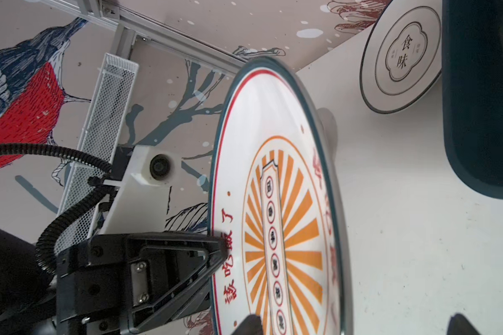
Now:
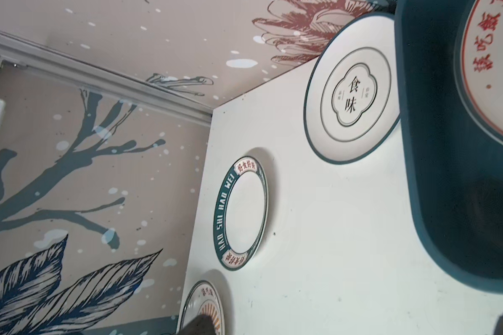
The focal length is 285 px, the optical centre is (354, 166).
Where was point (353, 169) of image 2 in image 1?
[400, 119]
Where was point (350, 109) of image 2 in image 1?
[401, 65]
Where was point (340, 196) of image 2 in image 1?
[388, 144]
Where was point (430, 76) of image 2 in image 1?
[473, 21]
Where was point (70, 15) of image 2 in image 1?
out of view
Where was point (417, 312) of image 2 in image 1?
[448, 238]
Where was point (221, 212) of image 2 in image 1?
hidden
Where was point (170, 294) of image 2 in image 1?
hidden
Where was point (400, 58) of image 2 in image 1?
[443, 3]
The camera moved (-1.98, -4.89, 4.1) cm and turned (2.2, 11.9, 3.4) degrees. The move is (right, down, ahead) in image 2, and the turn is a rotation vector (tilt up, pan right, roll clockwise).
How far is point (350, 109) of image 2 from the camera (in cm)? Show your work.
In image 1: (401, 65)
Lens distortion: small, but non-square pixels can throw off triangulation
Depth ≈ 36.3 cm
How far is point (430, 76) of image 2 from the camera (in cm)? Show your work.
In image 1: (473, 21)
Lens distortion: small, but non-square pixels can throw off triangulation
Depth ≈ 25.1 cm
